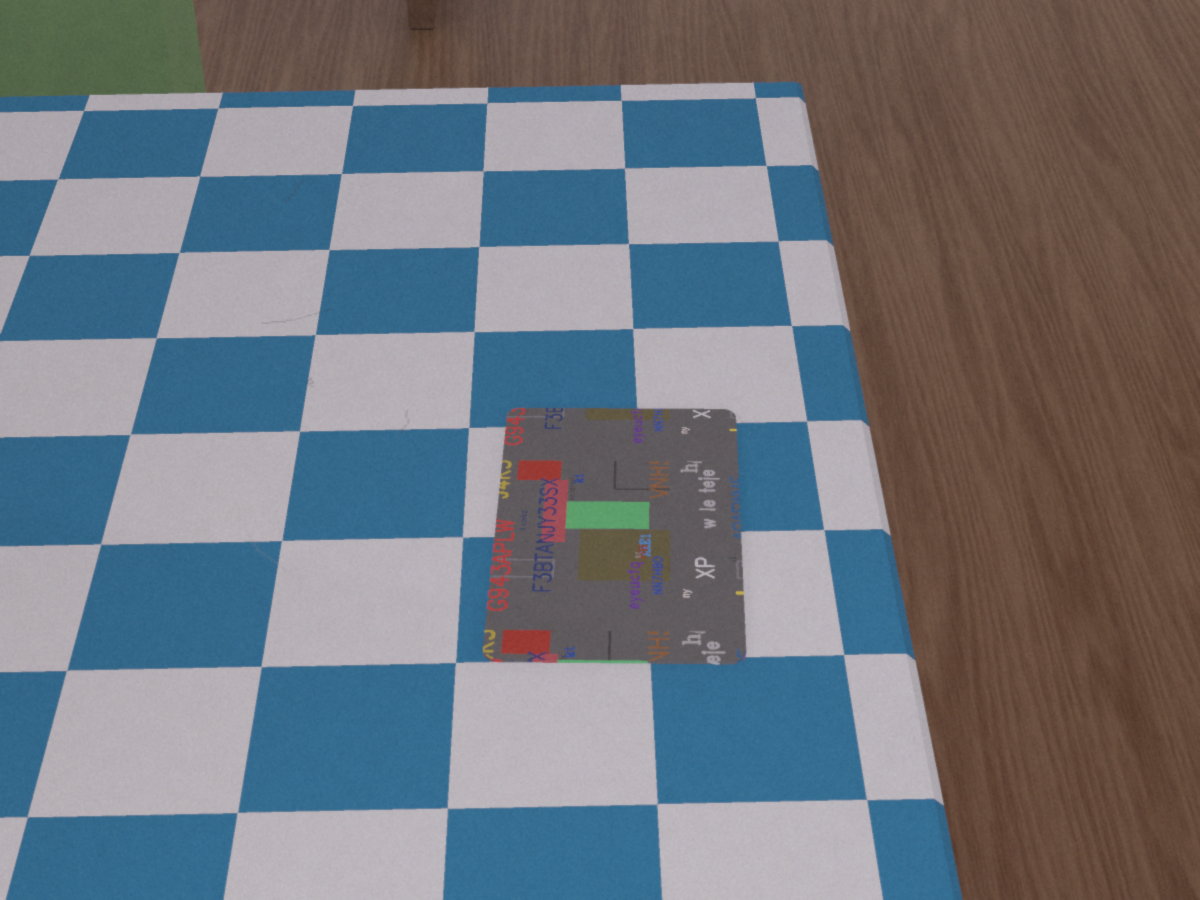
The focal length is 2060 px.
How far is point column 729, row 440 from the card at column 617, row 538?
4.3 centimetres
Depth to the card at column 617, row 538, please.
45.1 centimetres
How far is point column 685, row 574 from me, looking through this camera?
44.1 centimetres
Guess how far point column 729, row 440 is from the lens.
47.8 centimetres
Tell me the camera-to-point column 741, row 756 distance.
40.0 centimetres
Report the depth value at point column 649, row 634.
42.6 centimetres
